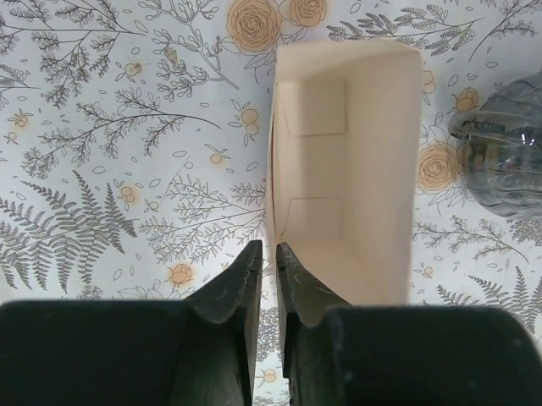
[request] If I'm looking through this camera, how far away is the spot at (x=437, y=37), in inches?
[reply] Maybe 9.6 in.
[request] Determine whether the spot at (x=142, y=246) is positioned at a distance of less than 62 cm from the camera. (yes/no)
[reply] Yes.
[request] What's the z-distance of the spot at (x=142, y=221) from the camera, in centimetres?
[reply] Close to 27.5 cm.
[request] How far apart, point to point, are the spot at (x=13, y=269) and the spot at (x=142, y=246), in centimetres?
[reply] Straight line: 11.6 cm.
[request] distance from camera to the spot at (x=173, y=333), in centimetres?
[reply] Its depth is about 3.7 cm.
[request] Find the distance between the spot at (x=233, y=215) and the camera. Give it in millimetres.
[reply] 276 mm.
